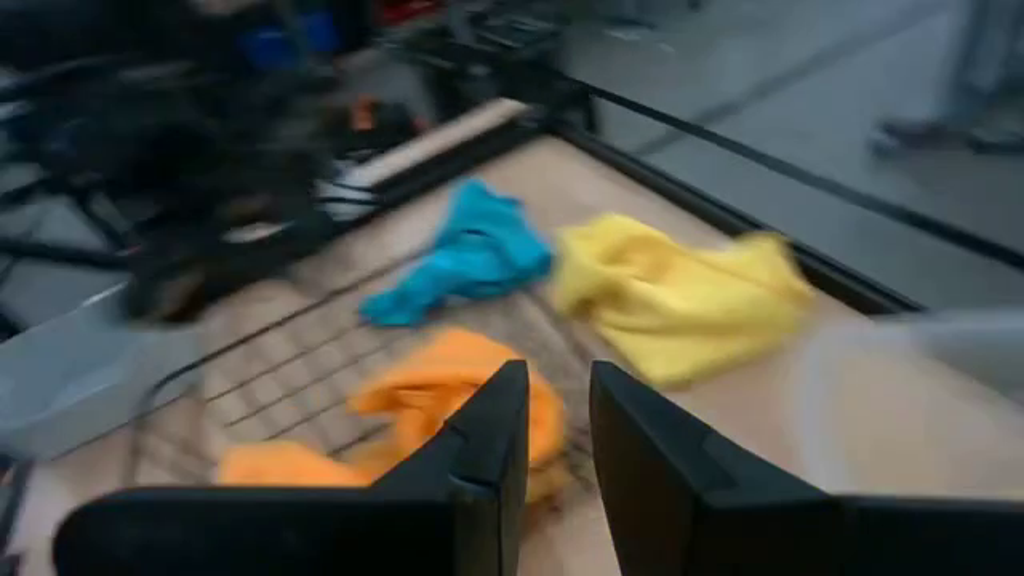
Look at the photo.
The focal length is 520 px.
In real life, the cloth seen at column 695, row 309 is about 0.207 m long.
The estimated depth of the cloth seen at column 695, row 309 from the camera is 0.403 m.
